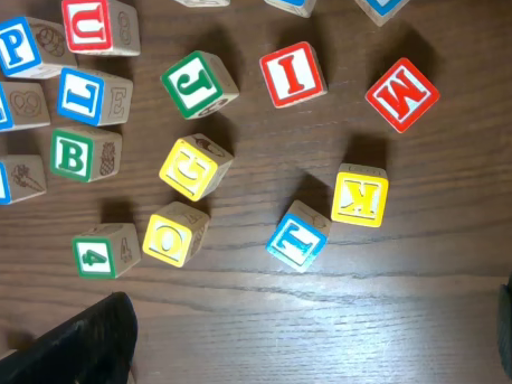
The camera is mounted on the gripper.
[request] The yellow cube at x=198, y=161 — how far ahead of the fingertips along the approach axis?
[reply] 0.135 metres more.
[request] Is the yellow cube at x=198, y=161 right of the gripper or left of it?
[reply] From what I can see, left.
